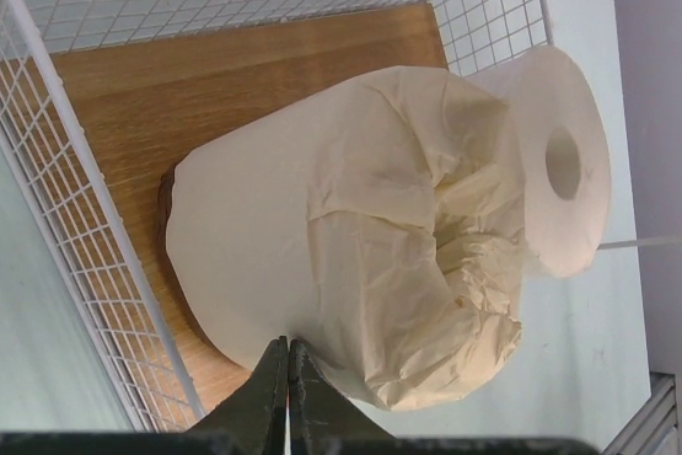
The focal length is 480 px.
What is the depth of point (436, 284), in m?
0.135
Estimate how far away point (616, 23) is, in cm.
57.0
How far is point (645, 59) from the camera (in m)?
0.604
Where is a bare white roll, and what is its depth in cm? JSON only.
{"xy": [547, 94], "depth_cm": 22.4}
